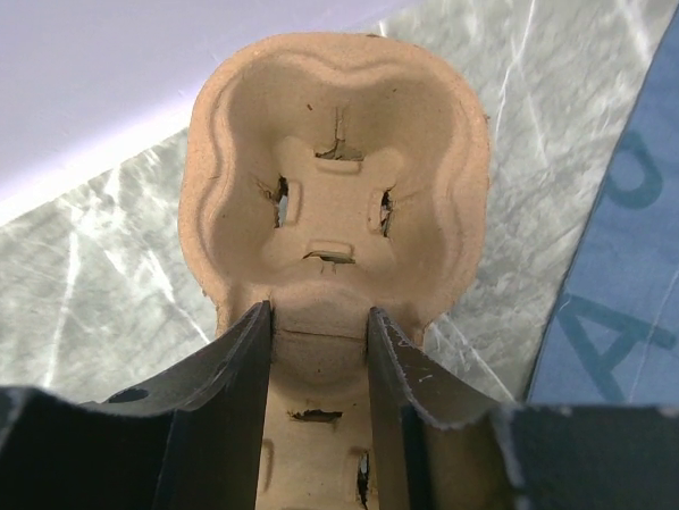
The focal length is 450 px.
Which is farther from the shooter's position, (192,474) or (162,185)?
(162,185)

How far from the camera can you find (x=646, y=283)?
0.231 m

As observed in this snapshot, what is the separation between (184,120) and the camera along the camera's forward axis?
0.262 m

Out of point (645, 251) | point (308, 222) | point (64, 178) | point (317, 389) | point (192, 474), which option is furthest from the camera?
point (64, 178)

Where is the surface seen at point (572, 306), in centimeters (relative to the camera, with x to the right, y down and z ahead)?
(12.3, 2.7, 23.2)

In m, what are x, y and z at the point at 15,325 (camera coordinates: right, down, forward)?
(-0.181, 0.039, 0.245)

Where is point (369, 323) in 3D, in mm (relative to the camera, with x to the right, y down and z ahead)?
(9, 21, 136)

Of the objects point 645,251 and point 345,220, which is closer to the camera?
point 345,220

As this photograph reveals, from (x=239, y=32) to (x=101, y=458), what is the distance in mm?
271

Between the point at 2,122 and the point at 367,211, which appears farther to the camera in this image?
the point at 2,122

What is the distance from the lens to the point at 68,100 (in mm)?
264

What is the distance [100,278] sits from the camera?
0.247m

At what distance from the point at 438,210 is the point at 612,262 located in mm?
138

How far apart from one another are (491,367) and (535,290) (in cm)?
4.8

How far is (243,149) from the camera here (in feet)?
0.547

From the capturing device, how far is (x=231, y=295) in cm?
14.9

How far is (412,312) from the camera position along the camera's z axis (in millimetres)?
149

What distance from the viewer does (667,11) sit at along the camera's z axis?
0.863ft

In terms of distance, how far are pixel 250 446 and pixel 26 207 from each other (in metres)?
0.235

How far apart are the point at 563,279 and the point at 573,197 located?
0.047 meters

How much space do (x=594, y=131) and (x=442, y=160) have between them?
0.484ft

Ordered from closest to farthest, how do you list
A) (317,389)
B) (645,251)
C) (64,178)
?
1. (317,389)
2. (645,251)
3. (64,178)

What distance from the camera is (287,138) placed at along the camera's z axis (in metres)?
0.192
